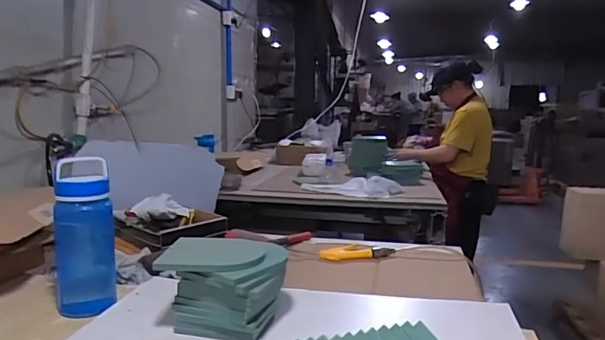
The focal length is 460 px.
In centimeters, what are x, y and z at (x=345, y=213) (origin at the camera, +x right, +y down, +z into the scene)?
(25.2, 25.7, 272.2)

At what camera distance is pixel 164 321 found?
0.85 meters

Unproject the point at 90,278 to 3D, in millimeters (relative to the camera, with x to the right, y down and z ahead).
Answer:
(-427, 219, 935)

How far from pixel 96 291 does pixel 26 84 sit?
91.5 centimetres

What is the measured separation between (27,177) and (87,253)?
2.786 feet

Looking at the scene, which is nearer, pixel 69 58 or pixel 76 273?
pixel 76 273

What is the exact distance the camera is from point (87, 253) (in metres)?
0.92

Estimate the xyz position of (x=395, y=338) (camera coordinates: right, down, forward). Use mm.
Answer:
(113, 204, 563)

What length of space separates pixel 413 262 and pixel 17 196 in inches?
42.24

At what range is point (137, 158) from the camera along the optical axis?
5.923 feet

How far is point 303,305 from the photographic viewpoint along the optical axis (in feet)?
3.03

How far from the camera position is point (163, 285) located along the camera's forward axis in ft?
3.25

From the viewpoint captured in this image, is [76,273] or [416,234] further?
[416,234]

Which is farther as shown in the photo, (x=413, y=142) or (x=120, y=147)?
(x=413, y=142)

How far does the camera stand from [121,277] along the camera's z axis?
3.564 feet

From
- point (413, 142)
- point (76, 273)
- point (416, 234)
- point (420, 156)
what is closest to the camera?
point (76, 273)

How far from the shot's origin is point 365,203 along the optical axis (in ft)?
6.85

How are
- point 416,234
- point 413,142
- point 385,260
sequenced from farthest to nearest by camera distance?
1. point 413,142
2. point 416,234
3. point 385,260

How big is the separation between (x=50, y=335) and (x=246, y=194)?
1415mm

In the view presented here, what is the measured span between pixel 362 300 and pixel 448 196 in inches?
71.79

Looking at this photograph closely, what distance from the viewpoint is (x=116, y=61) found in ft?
6.89

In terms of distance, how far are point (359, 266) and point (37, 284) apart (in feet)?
2.49

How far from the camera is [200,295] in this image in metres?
0.79
